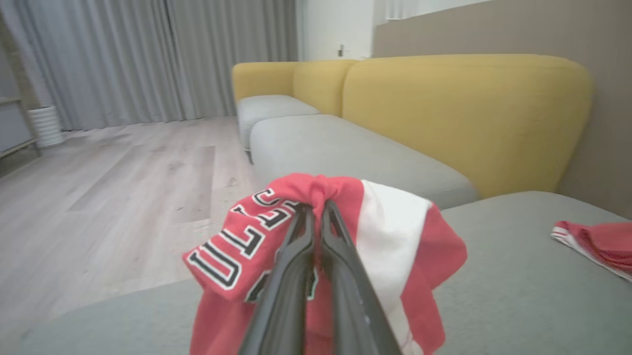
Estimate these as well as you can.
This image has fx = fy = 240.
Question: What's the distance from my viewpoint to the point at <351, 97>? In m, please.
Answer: Roughly 1.465 m.

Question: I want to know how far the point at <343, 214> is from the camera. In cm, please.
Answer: It's roughly 11.0 cm from the lens.

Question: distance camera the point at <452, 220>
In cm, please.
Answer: Maybe 46.6 cm.

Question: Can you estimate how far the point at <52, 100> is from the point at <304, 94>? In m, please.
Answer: I'd say 2.908 m.

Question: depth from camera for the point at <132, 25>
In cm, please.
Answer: Approximately 258.7 cm.

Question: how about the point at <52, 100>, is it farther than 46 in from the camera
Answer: Yes

